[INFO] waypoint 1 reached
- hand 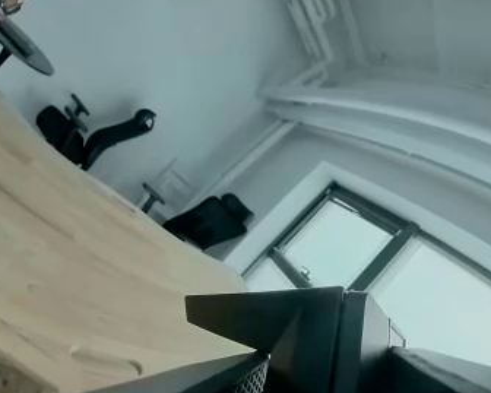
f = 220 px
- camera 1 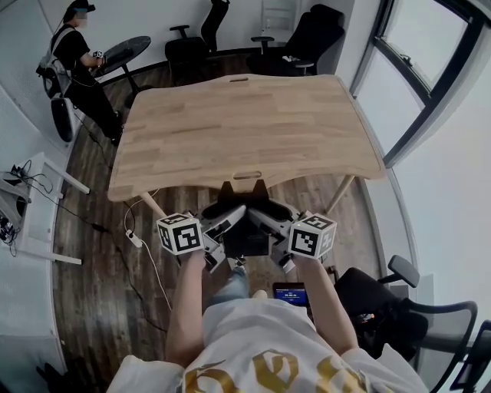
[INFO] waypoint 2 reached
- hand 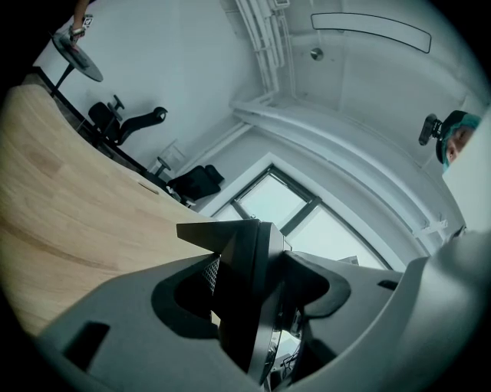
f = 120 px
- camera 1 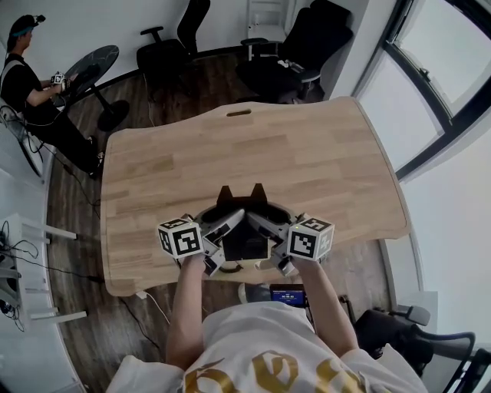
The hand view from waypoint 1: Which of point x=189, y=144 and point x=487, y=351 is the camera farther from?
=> point x=189, y=144
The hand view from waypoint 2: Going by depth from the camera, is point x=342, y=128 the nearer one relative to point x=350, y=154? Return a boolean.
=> false
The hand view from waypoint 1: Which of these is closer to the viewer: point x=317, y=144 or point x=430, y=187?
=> point x=430, y=187
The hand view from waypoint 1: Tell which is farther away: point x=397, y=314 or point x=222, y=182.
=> point x=222, y=182
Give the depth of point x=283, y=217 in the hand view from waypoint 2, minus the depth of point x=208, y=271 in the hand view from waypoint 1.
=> 559 millimeters
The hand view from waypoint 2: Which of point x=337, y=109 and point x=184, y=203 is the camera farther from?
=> point x=337, y=109
